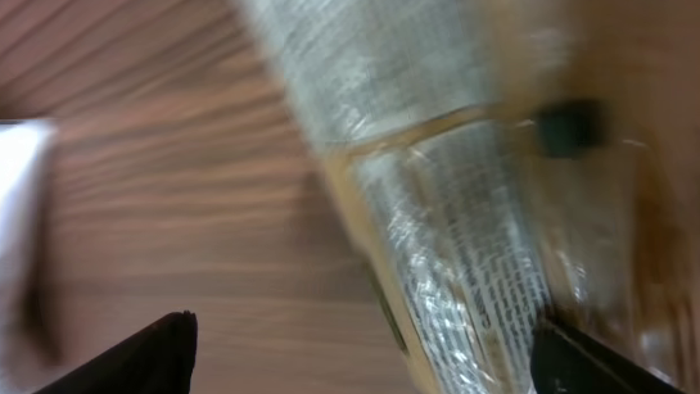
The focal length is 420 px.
[request] how far away is the spot at column 495, row 375 from the camera in this shot
In centimetres, please. Format: JSON
[reply] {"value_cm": 11.3}
[request] how far away is the spot at column 130, row 98 from the camera in this shot
In centimetres, please. Format: JSON
[reply] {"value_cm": 13.8}
[request] how far away is the spot at column 348, row 356 from the camera in this shot
In centimetres, please. Format: JSON
[reply] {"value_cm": 16.0}
[request] how far away is the spot at column 66, row 284 from the camera in this shot
In centimetres, please. Format: JSON
[reply] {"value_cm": 21.0}
[request] how far away is the spot at column 158, row 315 from the camera in this shot
In centimetres, please. Format: JSON
[reply] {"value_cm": 19.4}
